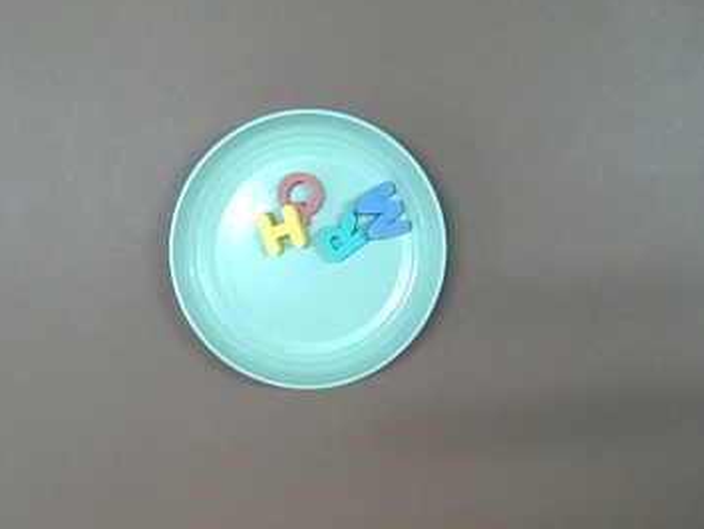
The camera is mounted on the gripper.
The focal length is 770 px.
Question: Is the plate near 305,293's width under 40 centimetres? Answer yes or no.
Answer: yes

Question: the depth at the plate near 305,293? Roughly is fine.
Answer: approximately 58 centimetres

